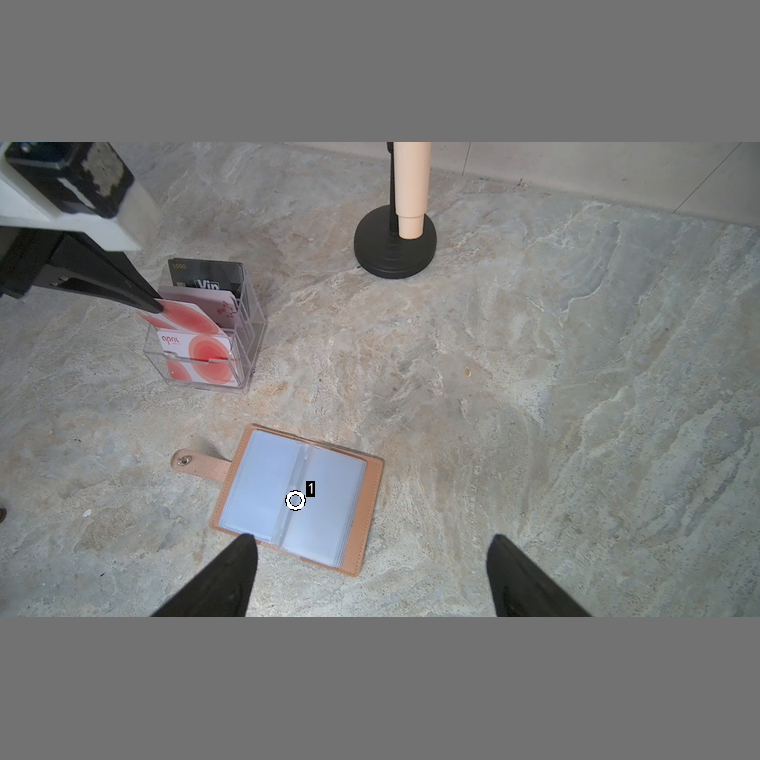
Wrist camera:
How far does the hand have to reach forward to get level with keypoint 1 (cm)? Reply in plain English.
14.0 cm or so.
